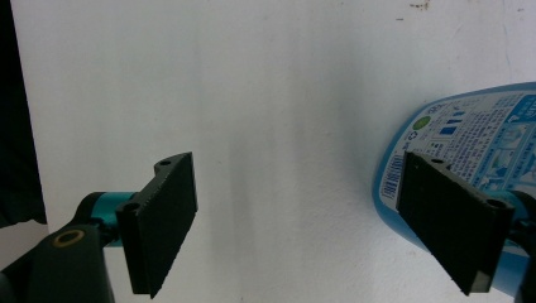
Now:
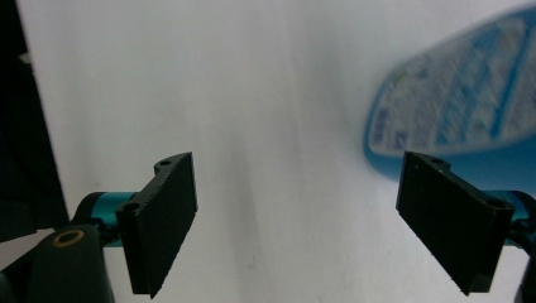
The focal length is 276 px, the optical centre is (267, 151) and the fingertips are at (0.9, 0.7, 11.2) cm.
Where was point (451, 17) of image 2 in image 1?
[486, 57]
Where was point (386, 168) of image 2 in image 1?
[396, 223]
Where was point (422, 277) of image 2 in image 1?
out of view
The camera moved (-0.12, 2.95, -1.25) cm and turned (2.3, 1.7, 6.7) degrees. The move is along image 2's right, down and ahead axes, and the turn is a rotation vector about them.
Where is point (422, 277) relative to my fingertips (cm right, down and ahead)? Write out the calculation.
Same point in image 1: out of view, so can't triangulate
Estimated depth ≈ 20.5 cm
Right of the camera ≈ 11.7 cm
Down from the camera ≈ 9.5 cm
From the fingertips = (right, down, depth) - fingertips = (11.7, 9.5, 20.5) - (0.9, 0.7, 11.2) = (10.8, 8.8, 9.3) cm
Between the fingers? no
